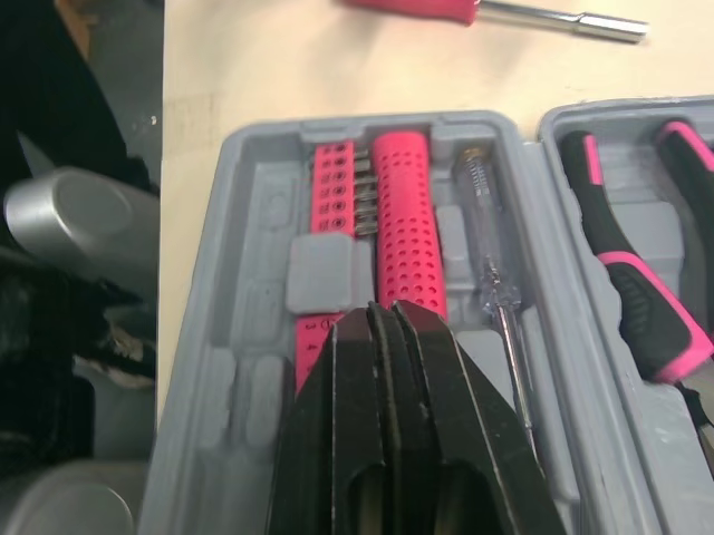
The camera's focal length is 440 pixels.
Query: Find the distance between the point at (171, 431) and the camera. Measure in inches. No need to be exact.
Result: 5 in
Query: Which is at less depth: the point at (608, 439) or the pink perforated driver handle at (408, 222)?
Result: the point at (608, 439)
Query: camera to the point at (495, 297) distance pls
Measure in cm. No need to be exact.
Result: 14 cm
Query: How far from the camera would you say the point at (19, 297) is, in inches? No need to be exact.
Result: 12 in
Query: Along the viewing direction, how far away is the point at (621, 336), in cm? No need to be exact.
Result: 13 cm
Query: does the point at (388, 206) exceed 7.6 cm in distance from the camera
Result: yes
